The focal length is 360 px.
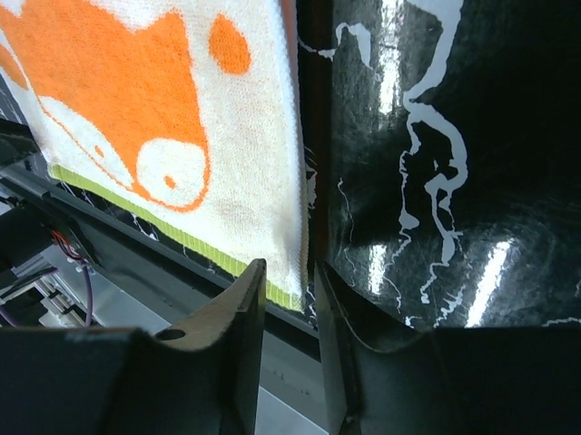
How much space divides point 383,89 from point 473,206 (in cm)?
4.3

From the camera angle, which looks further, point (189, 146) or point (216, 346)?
point (189, 146)

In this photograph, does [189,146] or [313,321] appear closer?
[189,146]

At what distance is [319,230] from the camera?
152 mm

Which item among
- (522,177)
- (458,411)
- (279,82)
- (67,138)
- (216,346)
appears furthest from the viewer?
(67,138)

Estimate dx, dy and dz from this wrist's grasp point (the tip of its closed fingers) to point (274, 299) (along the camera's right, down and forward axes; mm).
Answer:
(-9, 23, 43)

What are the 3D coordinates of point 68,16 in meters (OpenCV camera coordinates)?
(-0.099, -0.090, 0.154)

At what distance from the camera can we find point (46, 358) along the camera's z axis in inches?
1.28

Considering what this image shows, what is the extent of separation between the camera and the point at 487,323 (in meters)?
0.127

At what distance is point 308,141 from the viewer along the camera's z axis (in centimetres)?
12.5

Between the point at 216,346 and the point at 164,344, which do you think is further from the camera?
the point at 216,346

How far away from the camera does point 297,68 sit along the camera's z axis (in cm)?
10.6

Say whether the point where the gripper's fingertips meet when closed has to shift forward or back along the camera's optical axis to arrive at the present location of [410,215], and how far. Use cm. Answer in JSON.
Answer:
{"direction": "back", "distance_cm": 3.1}

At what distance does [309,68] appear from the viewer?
4.22 inches

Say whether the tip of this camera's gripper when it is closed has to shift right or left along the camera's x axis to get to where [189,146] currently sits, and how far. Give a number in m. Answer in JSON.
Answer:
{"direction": "left", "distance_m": 0.045}

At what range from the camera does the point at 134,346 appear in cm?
3.8

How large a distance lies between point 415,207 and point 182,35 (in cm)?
9.9

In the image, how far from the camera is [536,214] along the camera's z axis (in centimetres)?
9.4

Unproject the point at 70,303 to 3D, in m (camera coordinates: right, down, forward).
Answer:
(-0.806, 0.295, 1.267)

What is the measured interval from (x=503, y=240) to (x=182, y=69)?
125 millimetres

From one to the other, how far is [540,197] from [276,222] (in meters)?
0.095

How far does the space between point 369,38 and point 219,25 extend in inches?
1.94

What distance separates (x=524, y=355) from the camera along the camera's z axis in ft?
0.107

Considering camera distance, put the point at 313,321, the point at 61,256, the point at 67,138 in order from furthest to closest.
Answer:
the point at 61,256 → the point at 67,138 → the point at 313,321

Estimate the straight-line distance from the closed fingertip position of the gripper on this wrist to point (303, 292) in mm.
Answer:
30

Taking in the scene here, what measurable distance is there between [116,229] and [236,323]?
296 millimetres

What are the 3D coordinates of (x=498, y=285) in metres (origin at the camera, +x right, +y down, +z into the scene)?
(0.066, 0.021, 0.114)
